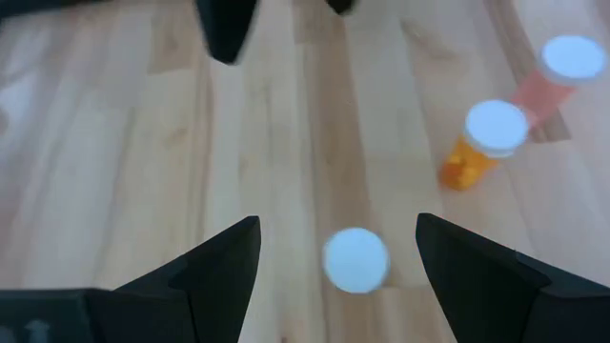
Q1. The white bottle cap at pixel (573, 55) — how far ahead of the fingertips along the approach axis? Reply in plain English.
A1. Projected onto the approach axis, the distance from the fingertips to the white bottle cap at pixel (573, 55) comes to 61 mm.

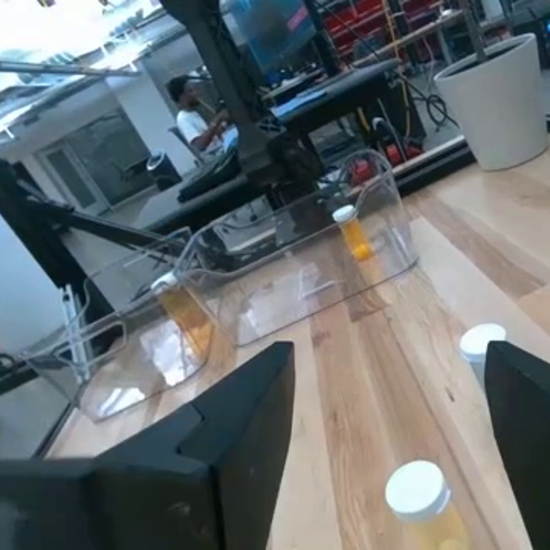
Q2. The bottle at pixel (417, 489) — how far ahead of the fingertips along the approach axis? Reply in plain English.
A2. Projected onto the approach axis, the distance from the fingertips to the bottle at pixel (417, 489) comes to 76 mm.

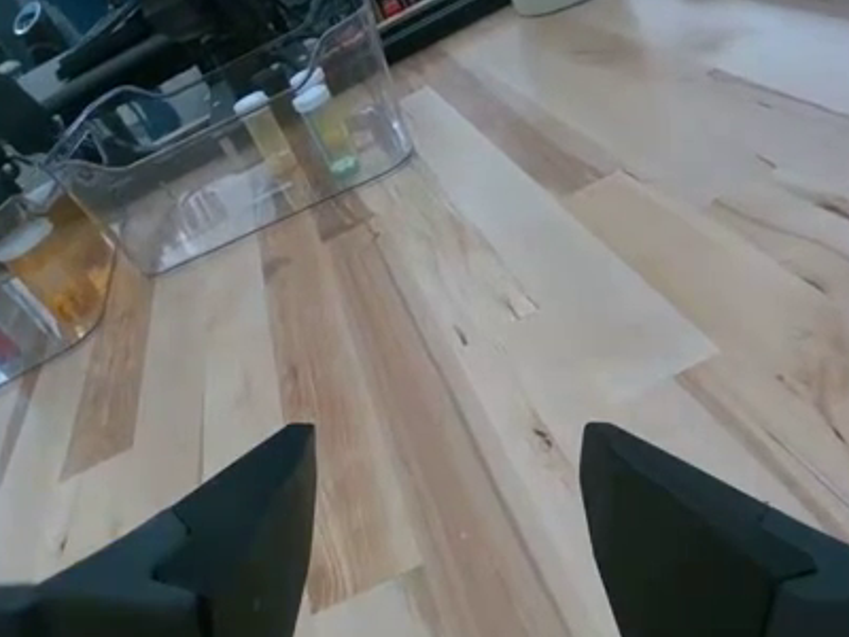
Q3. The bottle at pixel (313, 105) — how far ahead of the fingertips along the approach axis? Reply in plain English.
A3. Projected onto the approach axis, the distance from the fingertips to the bottle at pixel (313, 105) comes to 406 mm.

